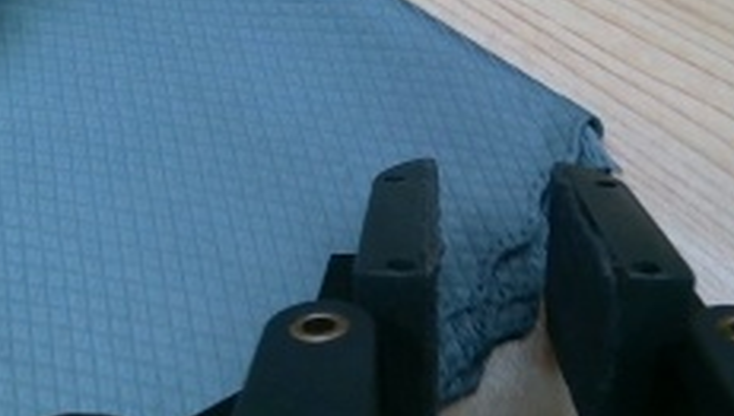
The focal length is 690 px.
**Of the cloth at pixel 128,166 and the spot at pixel 525,354, which lies nearer to the camera?**
the spot at pixel 525,354

**distance camera the spot at pixel 106,287**
11.9 centimeters

**what is distance of the spot at pixel 328,220 to the camera**
10.3 centimeters

**Where along the depth axis is the spot at pixel 287,379, counting from the camera?**
6.3 centimeters

**Give the depth of the spot at pixel 608,195 relative to the camera.**
8.4 centimeters

